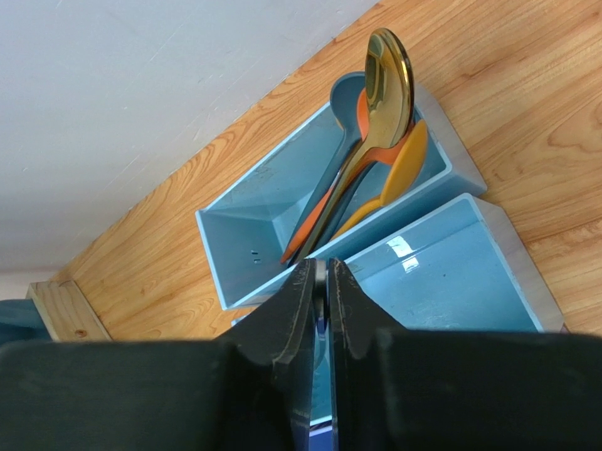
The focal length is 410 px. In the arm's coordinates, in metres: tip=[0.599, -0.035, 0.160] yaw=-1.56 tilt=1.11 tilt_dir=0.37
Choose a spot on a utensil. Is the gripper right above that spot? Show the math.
Utensil: at (405, 170)
Spot straight below the gripper: (441, 270)
Offset right in the picture ≈ 0.016 m (measured in the arm's xy plane; from this camera angle, the point appears left of the landing spot)
Offset up in the picture ≈ 0.044 m
Picture right, in the arm's axes = (cos(yaw), sin(yaw)) = (cos(-1.56), sin(-1.56)) = (0.011, -1.000)
Picture up, in the arm's axes = (-sin(yaw), cos(yaw)) = (1.000, 0.011)
Move = offset right × picture right + offset up × picture up = 0.016 × (0.011, -1.000) + 0.044 × (1.000, 0.011) = (0.044, -0.016) m
Goal = tip + move = (0.599, -0.035) + (0.044, -0.016) = (0.643, -0.051) m
Distance to move = √(0.044² + (-0.016)²) = 0.047 m
Lined up (within 0.02 m)? 0.047 ≥ 0.02, so no
